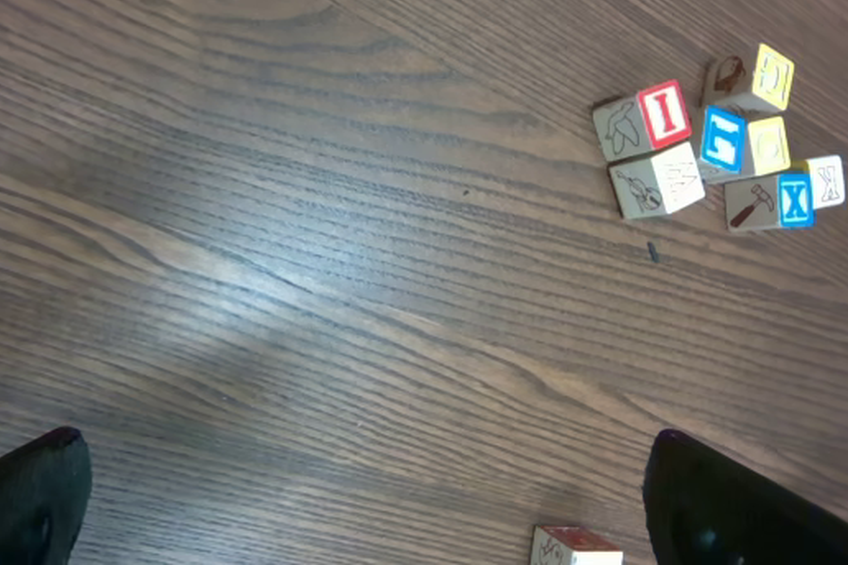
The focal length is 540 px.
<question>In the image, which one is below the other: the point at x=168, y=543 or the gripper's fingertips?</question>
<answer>The point at x=168, y=543</answer>
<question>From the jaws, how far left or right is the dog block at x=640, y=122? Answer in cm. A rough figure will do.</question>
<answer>Right 14 cm</answer>
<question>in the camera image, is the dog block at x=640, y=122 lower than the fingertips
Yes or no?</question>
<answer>No</answer>
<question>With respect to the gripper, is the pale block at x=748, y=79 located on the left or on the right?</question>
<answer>Right</answer>
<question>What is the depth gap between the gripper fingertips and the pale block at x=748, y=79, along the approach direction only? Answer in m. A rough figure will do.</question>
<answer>0.24 m</answer>
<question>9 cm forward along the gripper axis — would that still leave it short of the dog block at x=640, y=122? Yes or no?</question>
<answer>Yes</answer>
